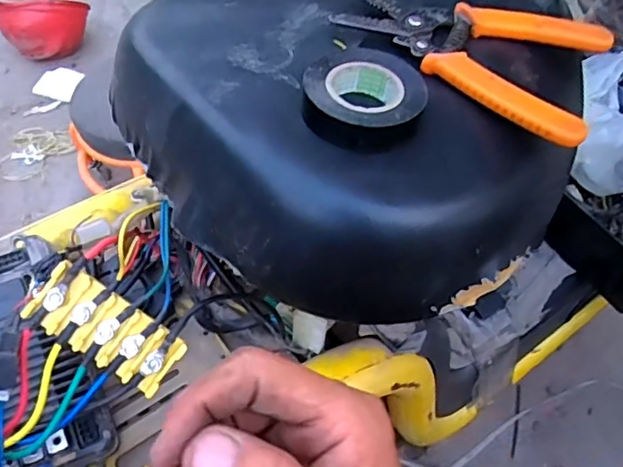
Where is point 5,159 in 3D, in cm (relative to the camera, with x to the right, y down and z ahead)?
(-68.0, -16.5, 124.9)

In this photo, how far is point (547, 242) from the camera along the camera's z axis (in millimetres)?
666

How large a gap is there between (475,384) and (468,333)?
58mm

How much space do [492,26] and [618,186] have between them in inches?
14.21

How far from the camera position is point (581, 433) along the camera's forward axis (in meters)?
0.898

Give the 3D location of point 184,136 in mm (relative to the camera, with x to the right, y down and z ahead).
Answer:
(-66, -50, 295)

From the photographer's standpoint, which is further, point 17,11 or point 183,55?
point 17,11

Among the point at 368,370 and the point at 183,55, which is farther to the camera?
the point at 368,370

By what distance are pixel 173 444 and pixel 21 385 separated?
0.493 feet

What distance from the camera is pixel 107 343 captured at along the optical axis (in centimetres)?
31.1

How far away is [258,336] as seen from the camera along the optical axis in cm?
40.2

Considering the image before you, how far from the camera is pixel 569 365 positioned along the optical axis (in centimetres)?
94.1

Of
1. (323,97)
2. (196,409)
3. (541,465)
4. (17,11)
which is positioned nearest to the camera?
(196,409)

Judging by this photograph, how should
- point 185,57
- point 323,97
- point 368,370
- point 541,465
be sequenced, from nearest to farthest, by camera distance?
1. point 323,97
2. point 185,57
3. point 368,370
4. point 541,465

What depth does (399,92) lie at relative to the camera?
0.285 meters

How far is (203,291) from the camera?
416mm

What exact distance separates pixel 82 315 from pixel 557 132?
0.868 ft

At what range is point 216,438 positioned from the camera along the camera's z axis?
0.641ft

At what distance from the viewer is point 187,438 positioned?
0.193 metres

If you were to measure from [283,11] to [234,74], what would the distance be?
80 mm

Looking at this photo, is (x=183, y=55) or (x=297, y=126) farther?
(x=183, y=55)

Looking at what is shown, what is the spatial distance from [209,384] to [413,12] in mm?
250

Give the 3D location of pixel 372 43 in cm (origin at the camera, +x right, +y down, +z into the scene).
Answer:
(3.5, -10.9, 32.9)
